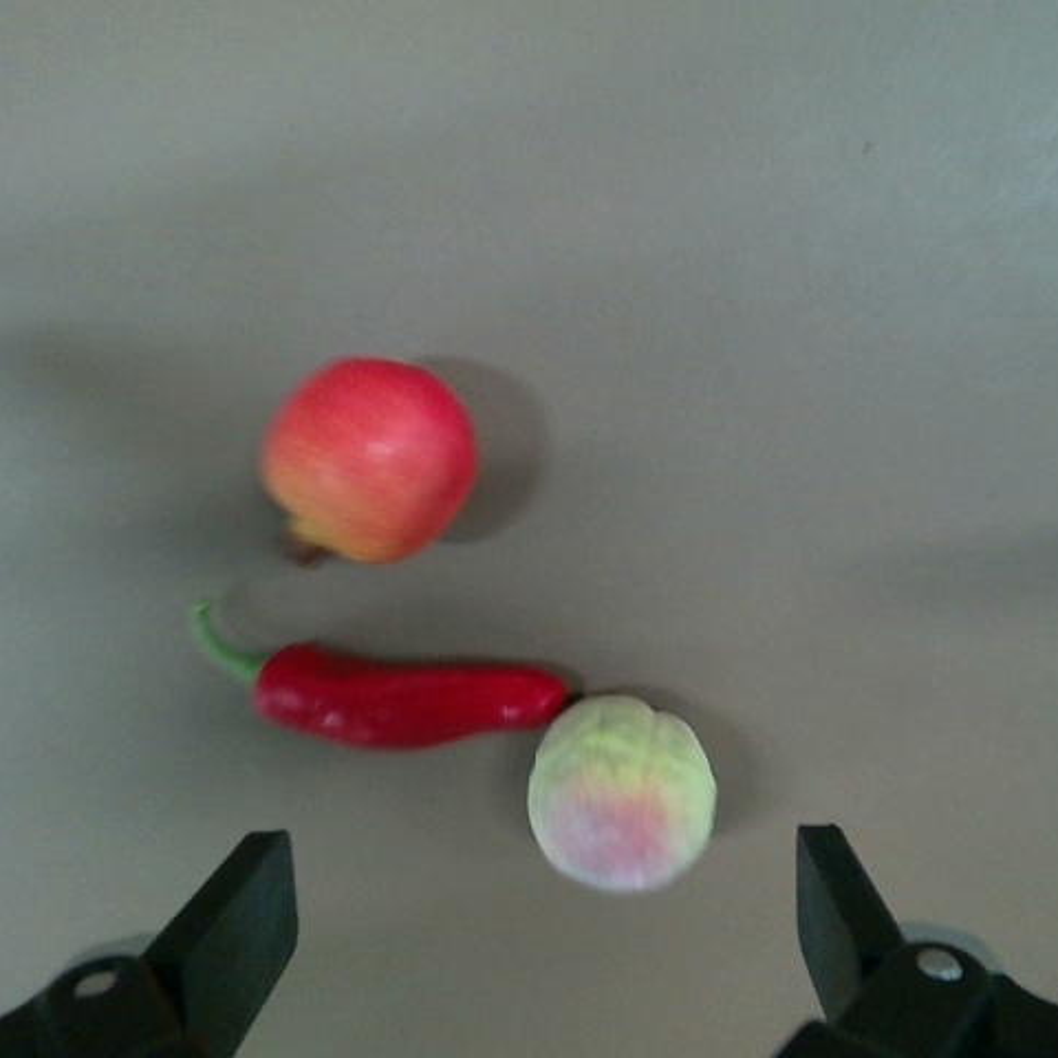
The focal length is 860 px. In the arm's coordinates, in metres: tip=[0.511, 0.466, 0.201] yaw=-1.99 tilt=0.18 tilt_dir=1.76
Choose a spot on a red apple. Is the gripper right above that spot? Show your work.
Red apple: at (369, 463)
Spot straight below the gripper: (645, 567)
Gap right in the image: about -0.090 m
Gap up in the image: about 0.053 m
Image right, in the arm's axes = (cos(yaw), sin(yaw)) = (cos(-1.99), sin(-1.99)) = (-0.407, -0.913)
Image up, in the arm's axes = (-sin(yaw), cos(yaw)) = (0.913, -0.407)
Move = gap right * image right + gap up * image up = -0.090 * (-0.407, -0.913) + 0.053 * (0.913, -0.407) = (0.085, 0.061) m
New position = tip + move = (0.511, 0.466) + (0.085, 0.061) = (0.596, 0.527) m
Distance to move = sqrt(0.085^2 + 0.061^2) = 0.105 m
Lined up (within 0.02 m)? 0.105 >= 0.02, so no
